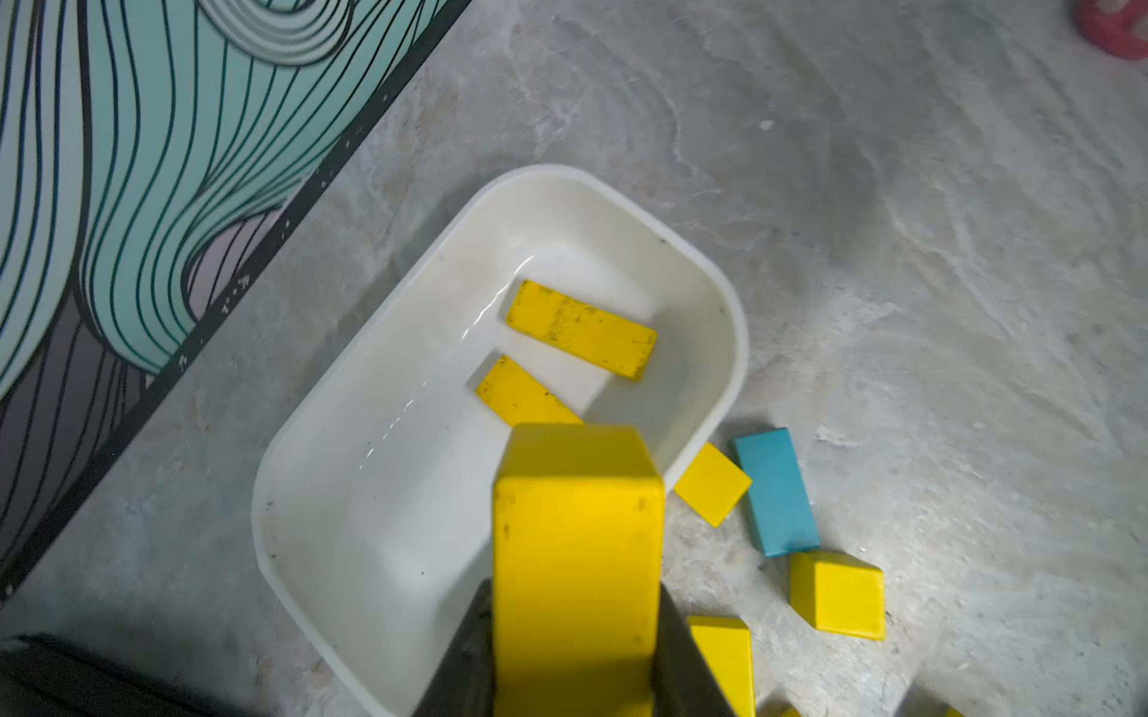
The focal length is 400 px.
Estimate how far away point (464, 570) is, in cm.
24.1
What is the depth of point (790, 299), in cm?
24.6
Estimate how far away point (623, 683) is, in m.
0.070
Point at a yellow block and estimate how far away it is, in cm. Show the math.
Location: (611, 342)
Edges: (513, 303), (648, 357)
Apparent size = √((648 - 513)² + (357 - 303)²) = 145 px
Actual size ≈ 8.9 cm
Depth = focal length × actual size / apparent size = 400 × 8.9 / 145 = 24.6 cm
